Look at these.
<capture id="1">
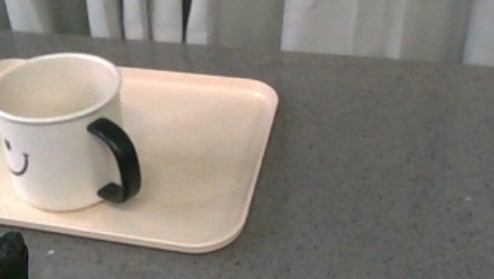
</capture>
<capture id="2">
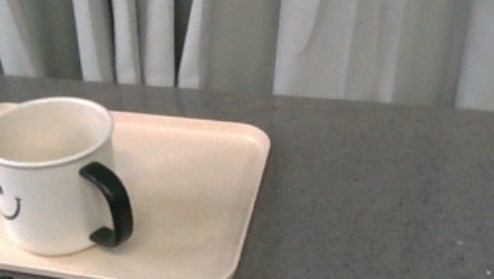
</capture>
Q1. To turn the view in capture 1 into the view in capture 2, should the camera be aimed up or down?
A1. Up

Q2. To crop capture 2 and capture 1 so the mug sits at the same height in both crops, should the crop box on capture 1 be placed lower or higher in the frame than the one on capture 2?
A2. Higher

